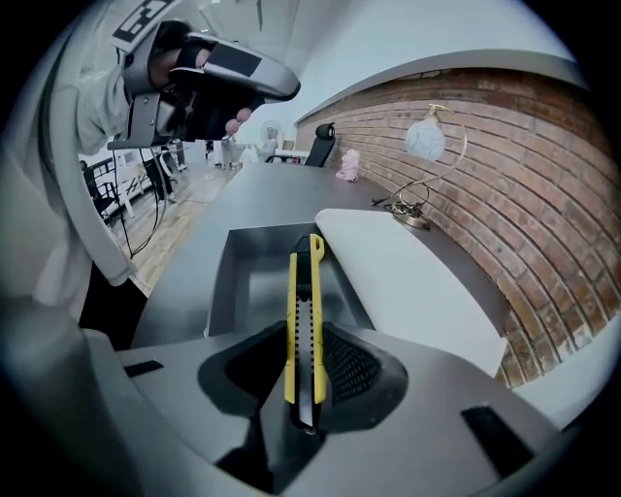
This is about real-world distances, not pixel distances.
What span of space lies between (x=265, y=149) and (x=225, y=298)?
11.175ft

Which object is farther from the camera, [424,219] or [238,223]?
[424,219]

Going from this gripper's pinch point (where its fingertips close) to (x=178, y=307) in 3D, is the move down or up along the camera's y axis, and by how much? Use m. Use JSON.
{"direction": "down", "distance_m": 0.019}

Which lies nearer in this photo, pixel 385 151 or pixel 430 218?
pixel 430 218

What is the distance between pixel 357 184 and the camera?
2.349ft

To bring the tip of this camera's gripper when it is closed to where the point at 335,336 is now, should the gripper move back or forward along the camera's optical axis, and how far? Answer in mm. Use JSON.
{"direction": "back", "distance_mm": 23}

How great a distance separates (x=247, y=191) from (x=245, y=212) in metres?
0.151

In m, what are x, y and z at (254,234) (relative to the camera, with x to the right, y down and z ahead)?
(-0.073, -0.022, 0.196)

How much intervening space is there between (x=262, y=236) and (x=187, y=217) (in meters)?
1.977

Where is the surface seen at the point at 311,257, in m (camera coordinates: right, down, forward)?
(0.004, 0.007, 0.130)

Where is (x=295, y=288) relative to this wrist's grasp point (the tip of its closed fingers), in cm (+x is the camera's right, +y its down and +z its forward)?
(-0.3, -2.1, 1.2)

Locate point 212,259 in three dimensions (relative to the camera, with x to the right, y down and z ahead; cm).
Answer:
(-15.4, 1.5, 21.3)

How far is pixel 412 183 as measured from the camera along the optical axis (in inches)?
22.57

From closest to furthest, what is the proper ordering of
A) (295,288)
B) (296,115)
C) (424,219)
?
(295,288) < (424,219) < (296,115)

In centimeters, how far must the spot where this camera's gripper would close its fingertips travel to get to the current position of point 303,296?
1.9

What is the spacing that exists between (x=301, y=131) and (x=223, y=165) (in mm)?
2092

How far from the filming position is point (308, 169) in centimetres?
87.0

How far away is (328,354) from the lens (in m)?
0.090

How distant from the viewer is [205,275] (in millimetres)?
188

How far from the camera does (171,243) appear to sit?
116.7 cm

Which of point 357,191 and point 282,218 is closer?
point 282,218

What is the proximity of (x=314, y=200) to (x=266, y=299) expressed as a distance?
36.0 cm

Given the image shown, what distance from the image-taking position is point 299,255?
5.15 inches

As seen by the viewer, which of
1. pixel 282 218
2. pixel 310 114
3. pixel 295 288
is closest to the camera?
pixel 295 288

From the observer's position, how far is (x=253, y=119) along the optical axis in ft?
9.953

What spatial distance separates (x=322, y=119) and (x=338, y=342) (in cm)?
245.2

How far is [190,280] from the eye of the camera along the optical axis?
17.6cm
